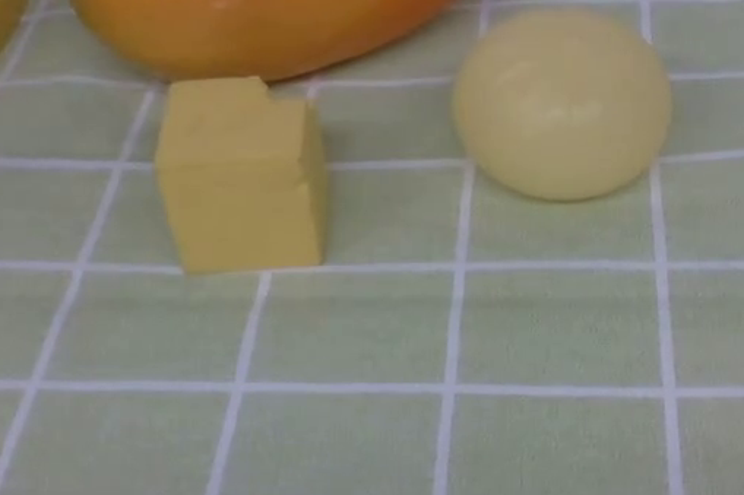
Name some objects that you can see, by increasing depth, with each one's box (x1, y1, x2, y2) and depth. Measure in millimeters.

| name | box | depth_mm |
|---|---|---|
| yellow block | [155, 77, 327, 275] | 309 |
| yellow potato | [453, 7, 672, 202] | 321 |

